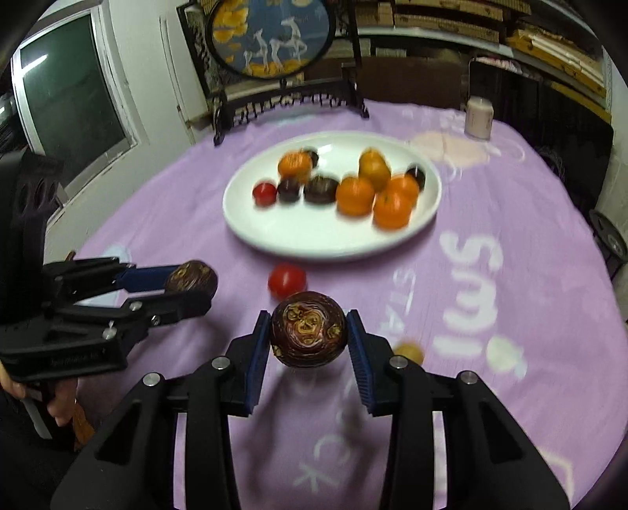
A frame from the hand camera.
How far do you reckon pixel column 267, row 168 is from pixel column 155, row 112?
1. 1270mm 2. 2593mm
1
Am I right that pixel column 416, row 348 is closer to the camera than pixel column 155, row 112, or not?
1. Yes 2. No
1
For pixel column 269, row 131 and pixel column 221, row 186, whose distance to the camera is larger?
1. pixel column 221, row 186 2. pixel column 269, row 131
2
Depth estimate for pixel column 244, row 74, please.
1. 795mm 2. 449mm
2
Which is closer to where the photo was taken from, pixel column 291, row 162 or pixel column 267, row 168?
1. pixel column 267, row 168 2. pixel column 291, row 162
2
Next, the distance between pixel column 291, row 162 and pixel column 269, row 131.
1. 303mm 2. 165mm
1
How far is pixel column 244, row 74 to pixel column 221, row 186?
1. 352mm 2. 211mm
1
